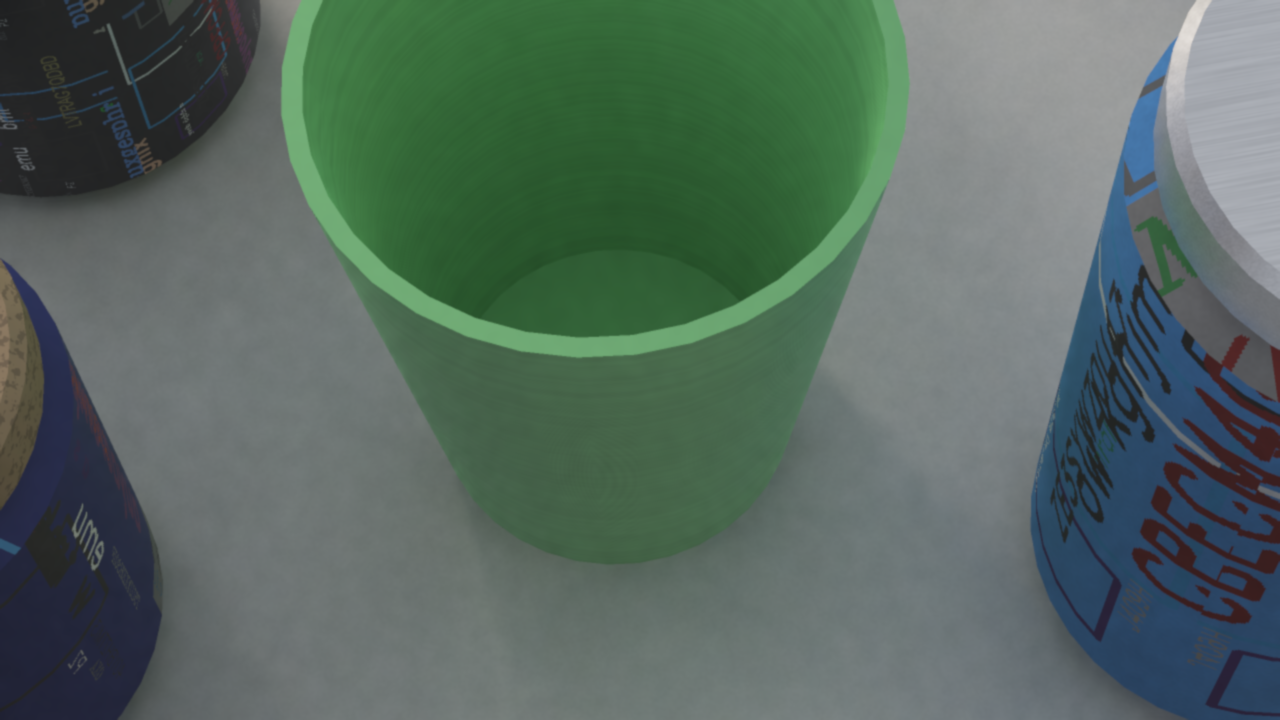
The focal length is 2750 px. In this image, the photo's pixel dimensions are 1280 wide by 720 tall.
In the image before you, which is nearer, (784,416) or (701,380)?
(701,380)

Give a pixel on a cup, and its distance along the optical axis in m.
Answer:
[600,234], 0.495 m

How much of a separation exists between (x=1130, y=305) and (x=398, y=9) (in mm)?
123

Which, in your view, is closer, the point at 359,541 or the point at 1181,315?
the point at 1181,315

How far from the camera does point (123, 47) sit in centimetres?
47.1

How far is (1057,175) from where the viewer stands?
50.8 cm

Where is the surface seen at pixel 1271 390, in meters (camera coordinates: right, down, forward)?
(0.081, 0.004, 0.352)

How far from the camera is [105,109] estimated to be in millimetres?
483

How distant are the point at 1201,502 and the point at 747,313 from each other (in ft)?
0.233

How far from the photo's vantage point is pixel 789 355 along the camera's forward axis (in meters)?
0.406

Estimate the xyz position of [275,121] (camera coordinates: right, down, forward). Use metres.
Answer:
(-0.069, -0.045, 0.517)

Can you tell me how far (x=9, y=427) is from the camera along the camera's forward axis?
38.1 centimetres

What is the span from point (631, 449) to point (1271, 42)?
11.6cm

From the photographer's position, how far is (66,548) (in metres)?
0.408

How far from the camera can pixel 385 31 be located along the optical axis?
1.381 feet

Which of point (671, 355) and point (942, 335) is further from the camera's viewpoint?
point (942, 335)

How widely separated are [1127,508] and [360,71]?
133 mm

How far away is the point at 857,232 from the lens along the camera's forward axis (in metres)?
0.381
